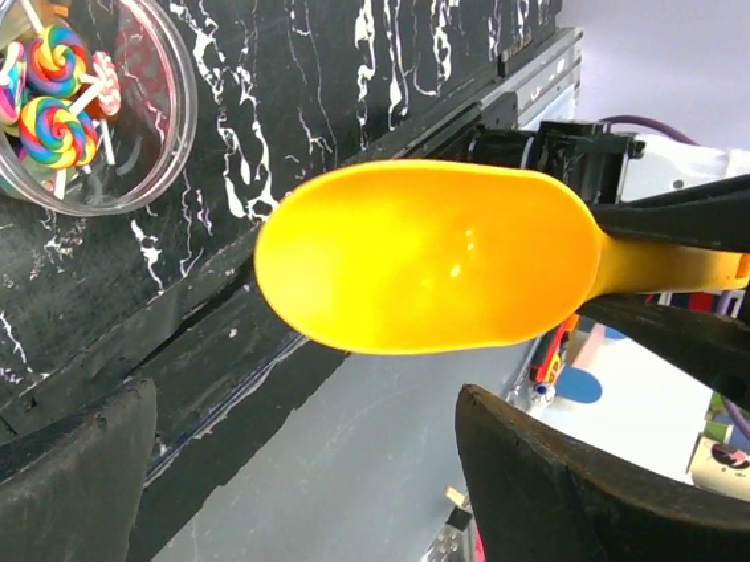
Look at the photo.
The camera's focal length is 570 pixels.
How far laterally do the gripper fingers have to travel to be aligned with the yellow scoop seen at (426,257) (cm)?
right 4.2
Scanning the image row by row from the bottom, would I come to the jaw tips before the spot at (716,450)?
no
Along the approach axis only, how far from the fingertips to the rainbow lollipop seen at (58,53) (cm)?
13.0
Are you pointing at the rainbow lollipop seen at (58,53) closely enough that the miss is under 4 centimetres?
no
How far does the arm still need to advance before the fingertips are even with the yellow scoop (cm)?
6.3
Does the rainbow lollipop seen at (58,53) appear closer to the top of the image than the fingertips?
yes
